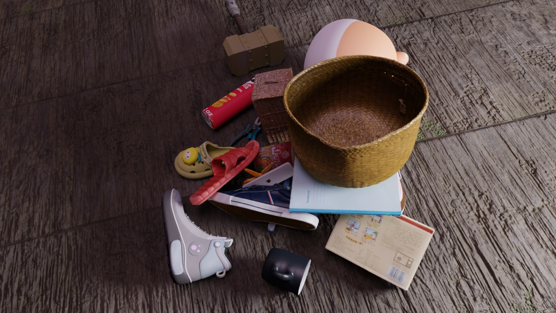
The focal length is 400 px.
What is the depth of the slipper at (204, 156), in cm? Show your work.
Edges: (176, 170), (234, 148)
Physical size parallel to the image plane ≈ 17.4 cm
Apparent size = √((234 − 176)² + (170 − 148)²) = 62 px
Distance = focal length × physical size ÷ apparent size = 400 × 17.4 ÷ 62 = 112.3 cm
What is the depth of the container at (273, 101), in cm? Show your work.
Edges: (275, 70), (270, 143)
Physical size parallel to the image plane ≈ 20.8 cm
Apparent size = √((275 − 270)² + (143 − 70)²) = 73 px
Distance = focal length × physical size ÷ apparent size = 400 × 20.8 ÷ 73 = 114.0 cm
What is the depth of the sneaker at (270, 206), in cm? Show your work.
Edges: (208, 199), (318, 218)
Physical size parallel to the image plane ≈ 28.3 cm
Apparent size = √((318 − 208)² + (218 − 199)²) = 112 px
Distance = focal length × physical size ÷ apparent size = 400 × 28.3 ÷ 112 = 101.1 cm
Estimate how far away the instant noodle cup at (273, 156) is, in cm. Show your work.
Edges: (253, 161), (292, 153)
Physical size parallel to the image plane ≈ 10.9 cm
Apparent size = √((292 − 253)² + (161 − 153)²) = 40 px
Distance = focal length × physical size ÷ apparent size = 400 × 10.9 ÷ 40 = 109.0 cm
